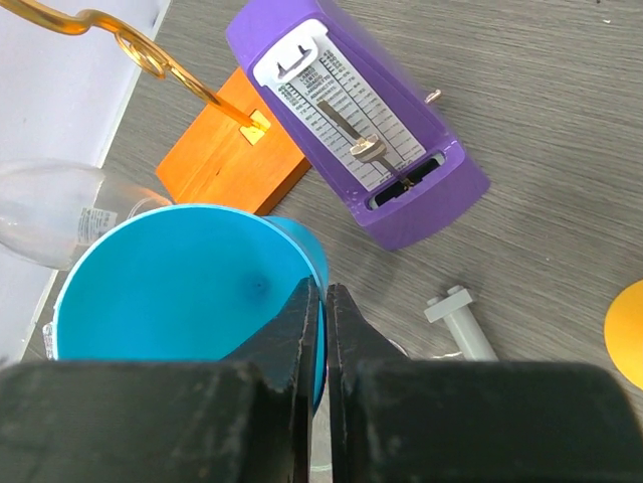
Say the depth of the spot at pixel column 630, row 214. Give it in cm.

~27.4 centimeters

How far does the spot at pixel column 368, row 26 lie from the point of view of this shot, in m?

~0.376 meters

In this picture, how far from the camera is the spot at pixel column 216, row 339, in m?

~0.179 meters

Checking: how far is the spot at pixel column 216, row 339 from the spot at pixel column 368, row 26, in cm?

~31.1 centimeters

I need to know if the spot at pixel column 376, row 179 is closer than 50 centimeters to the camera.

yes

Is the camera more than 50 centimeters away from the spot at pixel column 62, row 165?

no

